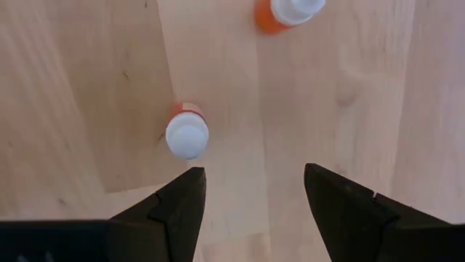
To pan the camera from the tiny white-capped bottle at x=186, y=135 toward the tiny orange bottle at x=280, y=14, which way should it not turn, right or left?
Left

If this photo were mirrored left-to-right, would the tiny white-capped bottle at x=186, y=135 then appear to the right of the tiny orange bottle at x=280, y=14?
Yes

